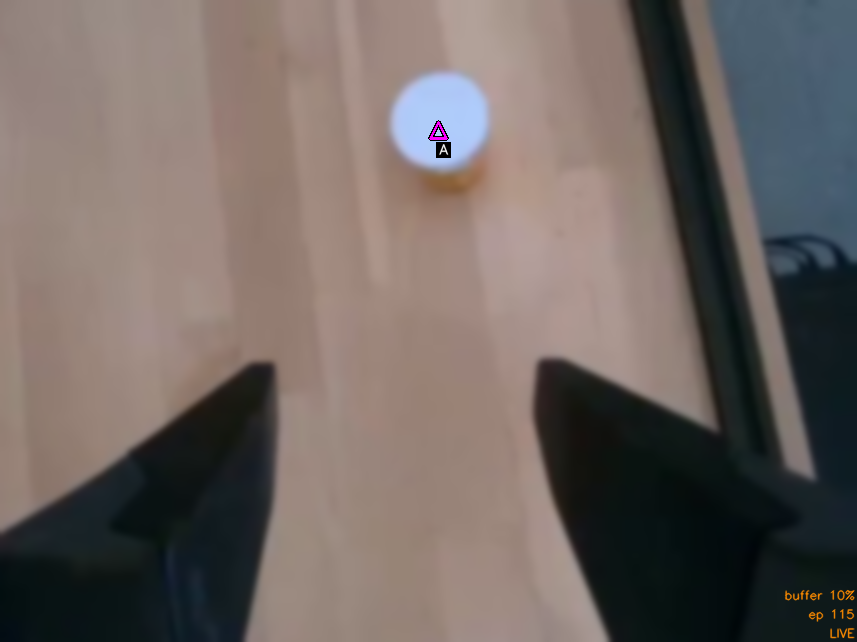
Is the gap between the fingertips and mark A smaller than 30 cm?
Yes

